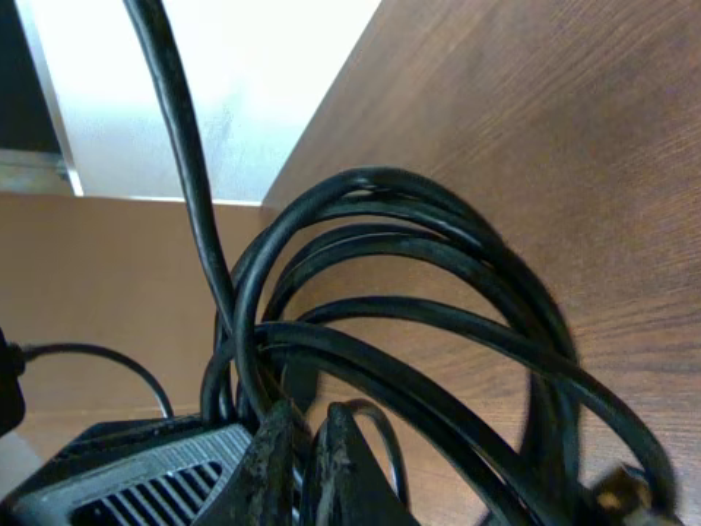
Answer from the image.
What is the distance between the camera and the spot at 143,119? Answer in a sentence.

The image puts the spot at 143,119 at a depth of 70.0 centimetres.

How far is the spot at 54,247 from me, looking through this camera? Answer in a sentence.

The spot at 54,247 sits 83.2 centimetres from the camera.

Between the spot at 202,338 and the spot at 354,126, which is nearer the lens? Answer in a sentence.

Looking at the spot at 354,126 and the spot at 202,338, what sits nearer the lens is the spot at 354,126.

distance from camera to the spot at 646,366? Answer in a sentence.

The depth of the spot at 646,366 is 24.7 centimetres.

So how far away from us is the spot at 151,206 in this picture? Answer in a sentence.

The range from the camera to the spot at 151,206 is 94.2 centimetres.

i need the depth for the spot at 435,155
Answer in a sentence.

In camera coordinates, the spot at 435,155 has a depth of 42.0 centimetres.

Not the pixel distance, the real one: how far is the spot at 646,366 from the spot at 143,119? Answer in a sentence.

The actual distance between the spot at 646,366 and the spot at 143,119 is close to 70.3 centimetres.

